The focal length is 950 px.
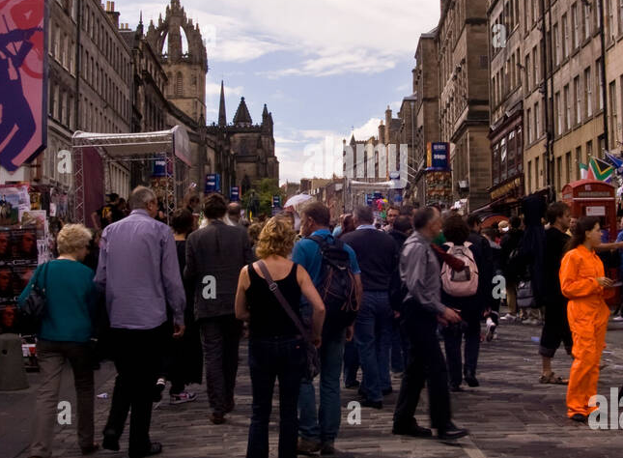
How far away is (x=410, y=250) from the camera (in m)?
8.49

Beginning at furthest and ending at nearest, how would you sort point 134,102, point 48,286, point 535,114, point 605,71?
point 134,102, point 535,114, point 605,71, point 48,286

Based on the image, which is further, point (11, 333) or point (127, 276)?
point (11, 333)

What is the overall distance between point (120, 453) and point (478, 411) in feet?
11.7

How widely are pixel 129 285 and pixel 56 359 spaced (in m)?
0.80

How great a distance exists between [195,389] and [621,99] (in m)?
25.4

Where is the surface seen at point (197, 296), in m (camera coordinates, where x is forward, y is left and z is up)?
(9.34, 1.10, -0.65)

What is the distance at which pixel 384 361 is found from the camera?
35.5ft

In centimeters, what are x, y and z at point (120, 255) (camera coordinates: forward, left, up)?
(786, 155, -21)

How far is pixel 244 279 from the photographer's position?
22.3ft

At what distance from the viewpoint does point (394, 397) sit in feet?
35.0

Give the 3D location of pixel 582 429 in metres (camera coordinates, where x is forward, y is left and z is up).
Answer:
(8.39, -2.41, -1.78)

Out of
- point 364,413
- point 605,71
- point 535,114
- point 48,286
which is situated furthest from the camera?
point 535,114

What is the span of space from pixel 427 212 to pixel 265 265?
2.27m

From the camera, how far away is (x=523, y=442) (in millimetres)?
7890

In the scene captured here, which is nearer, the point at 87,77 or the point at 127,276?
the point at 127,276

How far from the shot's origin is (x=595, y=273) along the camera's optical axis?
890 cm

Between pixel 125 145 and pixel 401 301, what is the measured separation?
14.7 metres

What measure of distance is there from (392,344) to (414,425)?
13.9 feet

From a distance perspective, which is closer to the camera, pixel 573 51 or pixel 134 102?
pixel 573 51

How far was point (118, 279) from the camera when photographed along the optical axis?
782 cm

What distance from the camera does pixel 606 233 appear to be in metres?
23.7

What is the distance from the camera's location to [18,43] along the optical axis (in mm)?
14686
